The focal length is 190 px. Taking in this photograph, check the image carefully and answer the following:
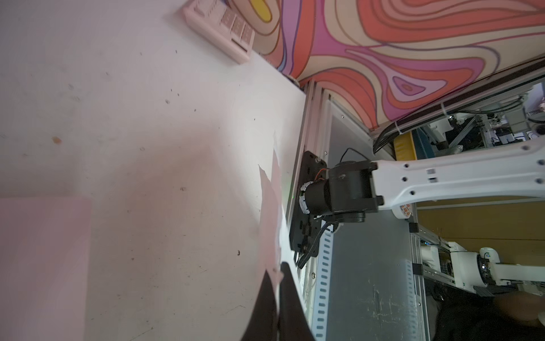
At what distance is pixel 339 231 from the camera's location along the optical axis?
0.434 metres

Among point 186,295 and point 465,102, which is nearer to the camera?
point 186,295

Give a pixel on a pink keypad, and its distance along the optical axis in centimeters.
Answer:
(220, 29), 34.1 centimeters

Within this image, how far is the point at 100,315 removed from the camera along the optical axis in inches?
7.72

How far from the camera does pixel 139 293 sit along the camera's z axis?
21.7cm

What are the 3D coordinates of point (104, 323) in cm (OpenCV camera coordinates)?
(-17.6, 15.0, 19.6)

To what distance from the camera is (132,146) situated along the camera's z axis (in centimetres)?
24.6

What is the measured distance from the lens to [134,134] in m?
0.250

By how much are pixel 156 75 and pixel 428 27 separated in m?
0.496

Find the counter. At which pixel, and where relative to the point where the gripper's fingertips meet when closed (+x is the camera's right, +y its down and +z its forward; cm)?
(132, 103), offset (-19.1, -13.2, 16.4)

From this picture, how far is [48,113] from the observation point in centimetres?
20.9

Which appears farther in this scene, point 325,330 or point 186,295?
point 325,330

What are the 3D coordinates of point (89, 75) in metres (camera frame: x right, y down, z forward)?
(-0.231, -0.108, 0.237)

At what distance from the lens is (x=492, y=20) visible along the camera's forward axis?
33.8 centimetres

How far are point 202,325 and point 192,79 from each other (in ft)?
1.102

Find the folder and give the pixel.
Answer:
(41, 265)

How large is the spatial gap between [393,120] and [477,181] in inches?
16.17

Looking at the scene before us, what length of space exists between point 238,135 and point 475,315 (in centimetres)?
104.5

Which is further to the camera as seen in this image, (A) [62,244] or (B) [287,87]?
(B) [287,87]

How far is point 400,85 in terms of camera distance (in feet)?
1.579

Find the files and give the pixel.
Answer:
(269, 218)
